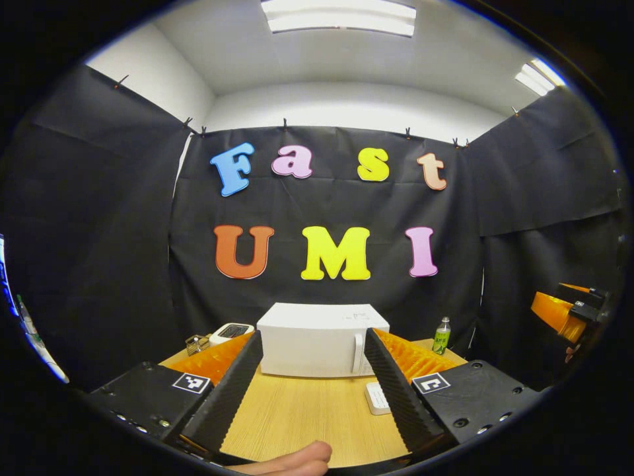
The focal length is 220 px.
<question>What's the camera's distance to the surface at x=181, y=365 (metres)? Digits only.</question>
<answer>0.077</answer>
<question>What is the depth value of the surface at x=342, y=122 (metres)? Digits only.</question>
<answer>1.183</answer>
<question>Which is the more faraway one, the surface at x=487, y=327 or the surface at x=263, y=328?</question>
<answer>surface at x=487, y=327</answer>
<question>Give me the depth of the surface at x=266, y=191. Use metres. Digits only.</question>
<answer>1.049</answer>
<question>How far does the surface at x=401, y=198 lie from the point of view of this shot (metres)? Digits only.</question>
<answer>1.046</answer>
<question>Looking at this photo, what's the depth of the surface at x=263, y=175 (metres)? Digits only.</question>
<answer>1.060</answer>
<question>I'd like to know the distance between the surface at x=181, y=365 and the surface at x=342, y=122. Use metres. Digits only.</question>
<answer>1.466</answer>
<question>Distance of the surface at x=263, y=328 relative to the surface at x=266, y=191 (metres)? Digits only.</question>
<answer>0.766</answer>
